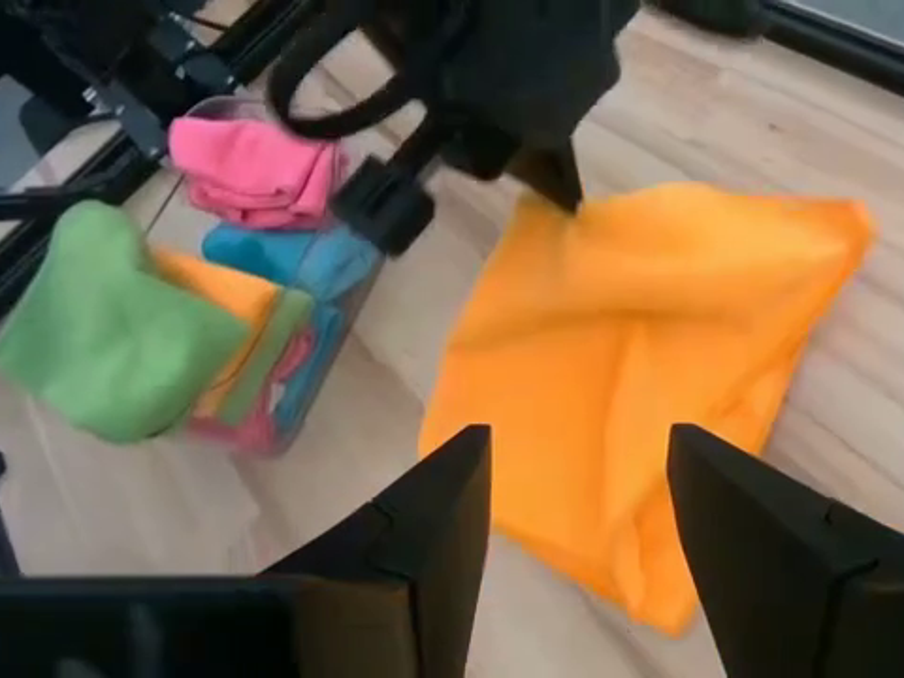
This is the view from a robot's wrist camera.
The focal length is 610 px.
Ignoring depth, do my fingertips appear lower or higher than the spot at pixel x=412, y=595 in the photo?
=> Higher
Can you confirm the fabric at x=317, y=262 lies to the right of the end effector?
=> Nope
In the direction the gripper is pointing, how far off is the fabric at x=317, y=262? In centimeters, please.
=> 35.3 cm
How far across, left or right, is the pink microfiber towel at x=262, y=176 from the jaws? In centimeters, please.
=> Left: 20.5 cm
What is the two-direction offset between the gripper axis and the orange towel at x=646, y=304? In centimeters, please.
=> Right: 5.8 cm and down: 5.2 cm
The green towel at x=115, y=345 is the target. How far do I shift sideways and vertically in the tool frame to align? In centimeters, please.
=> Left: 26.8 cm and down: 7.8 cm
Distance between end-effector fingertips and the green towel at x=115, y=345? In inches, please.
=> 14.9 in
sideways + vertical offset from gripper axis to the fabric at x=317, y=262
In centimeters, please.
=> Left: 17.2 cm and down: 4.9 cm
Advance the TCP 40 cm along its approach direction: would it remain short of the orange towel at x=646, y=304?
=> Nope
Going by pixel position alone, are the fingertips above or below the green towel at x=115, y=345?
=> Below
